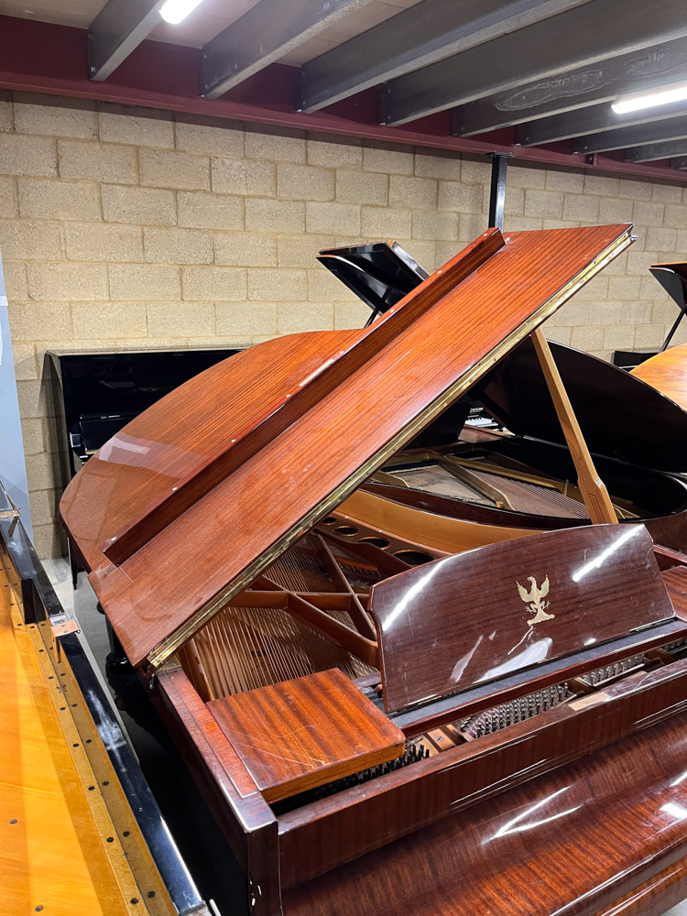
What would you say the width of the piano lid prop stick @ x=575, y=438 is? That'd be about 0.05 m.
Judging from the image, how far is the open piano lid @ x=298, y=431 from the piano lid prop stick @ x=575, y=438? That's roughly 0.80 m.
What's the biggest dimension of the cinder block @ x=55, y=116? Probably 0.40 m.
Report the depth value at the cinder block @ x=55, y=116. Around 4.22 m.
